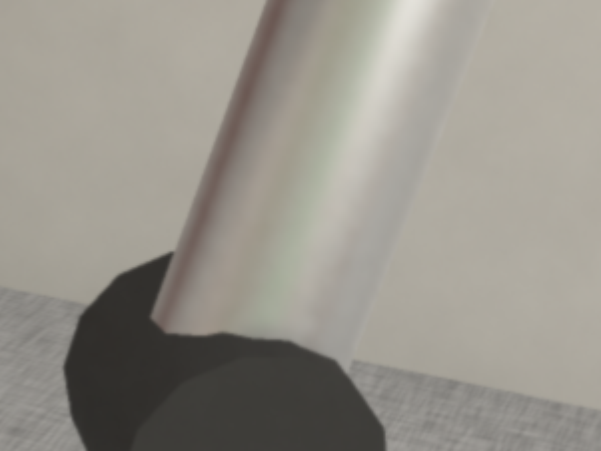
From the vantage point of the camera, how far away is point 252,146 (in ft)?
2.10

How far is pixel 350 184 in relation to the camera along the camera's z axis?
2.083 ft

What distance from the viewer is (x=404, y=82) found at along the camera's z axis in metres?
0.63

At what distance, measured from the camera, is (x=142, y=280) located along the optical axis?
698mm

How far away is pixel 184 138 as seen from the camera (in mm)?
1215

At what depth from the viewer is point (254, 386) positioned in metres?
0.63

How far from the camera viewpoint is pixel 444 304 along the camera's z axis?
120.0 centimetres
